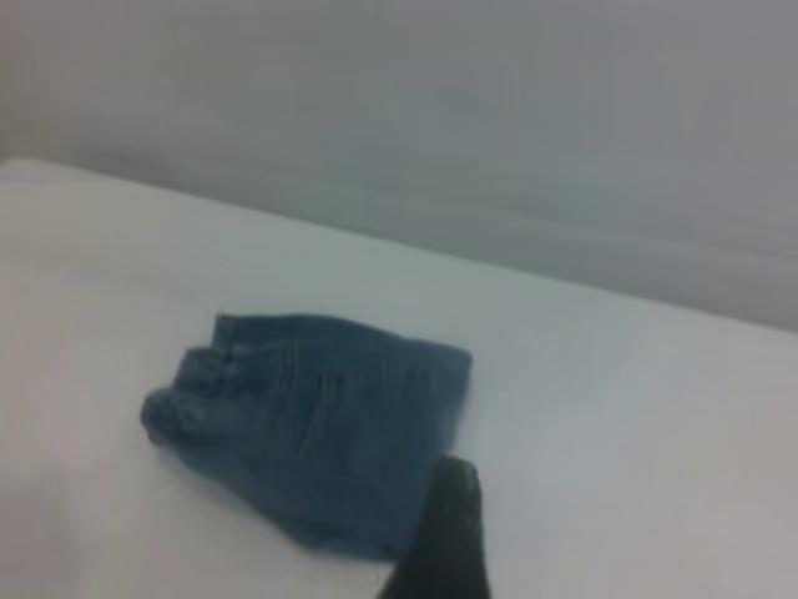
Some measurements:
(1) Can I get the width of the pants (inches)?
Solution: Approximately 10 inches.
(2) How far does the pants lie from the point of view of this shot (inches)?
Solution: The camera is 26 inches from the pants.
